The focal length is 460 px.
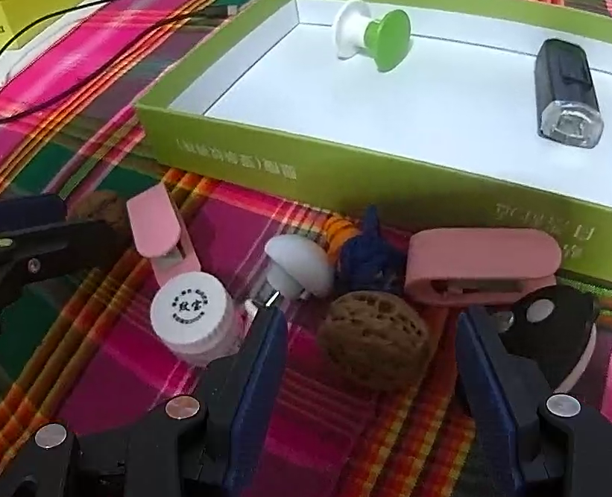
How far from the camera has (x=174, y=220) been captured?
0.510ft

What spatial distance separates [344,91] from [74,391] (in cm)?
18.3

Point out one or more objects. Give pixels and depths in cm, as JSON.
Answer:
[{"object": "brown walnut", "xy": [374, 348], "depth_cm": 11.8}, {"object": "black light", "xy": [568, 92], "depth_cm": 16.6}, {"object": "green box", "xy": [370, 180], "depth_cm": 14.8}, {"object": "green-and-white spool", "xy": [370, 39], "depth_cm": 21.2}, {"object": "white bottle", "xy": [192, 314], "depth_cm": 13.8}]

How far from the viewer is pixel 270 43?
0.255 m

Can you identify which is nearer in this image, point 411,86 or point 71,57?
point 411,86

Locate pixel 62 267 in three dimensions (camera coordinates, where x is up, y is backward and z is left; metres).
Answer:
(-0.009, -0.147, 0.087)

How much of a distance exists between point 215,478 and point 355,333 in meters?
0.059

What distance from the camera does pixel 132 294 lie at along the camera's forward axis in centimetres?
16.9

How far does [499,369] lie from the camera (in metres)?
0.087

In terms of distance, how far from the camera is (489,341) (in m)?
0.096

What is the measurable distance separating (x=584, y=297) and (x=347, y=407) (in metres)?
0.074

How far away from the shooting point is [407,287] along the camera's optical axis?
13.6 centimetres

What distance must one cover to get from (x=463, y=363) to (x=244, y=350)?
5.3 cm

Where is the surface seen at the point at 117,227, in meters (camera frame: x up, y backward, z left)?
(0.007, -0.173, 0.076)

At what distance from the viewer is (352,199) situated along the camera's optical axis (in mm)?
161

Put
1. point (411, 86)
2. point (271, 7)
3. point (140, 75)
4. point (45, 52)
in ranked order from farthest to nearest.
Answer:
point (45, 52), point (140, 75), point (271, 7), point (411, 86)

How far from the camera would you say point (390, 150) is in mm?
190

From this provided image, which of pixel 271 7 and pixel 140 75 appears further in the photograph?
pixel 140 75
